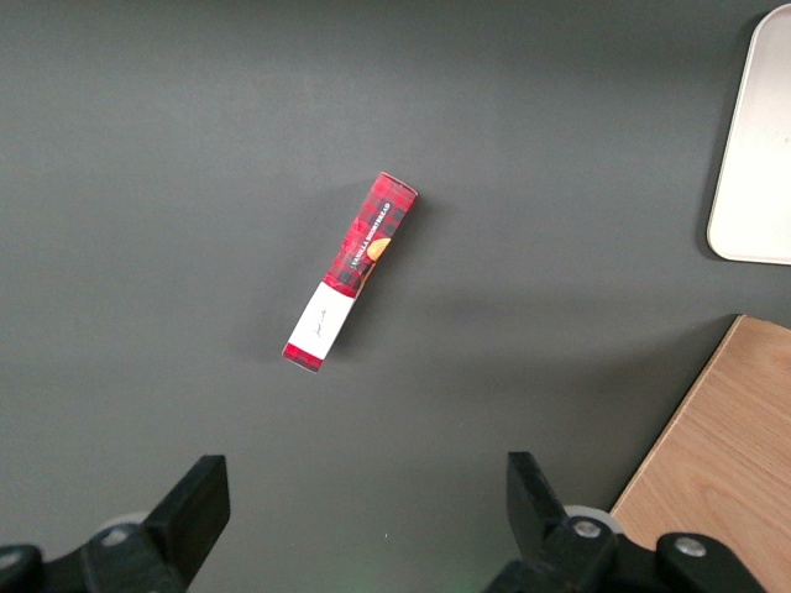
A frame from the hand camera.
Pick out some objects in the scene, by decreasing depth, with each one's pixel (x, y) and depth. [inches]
white plastic tray: [750, 220]; 21.4 in
wooden board: [721, 468]; 20.0 in
red plaid box: [388, 200]; 18.0 in

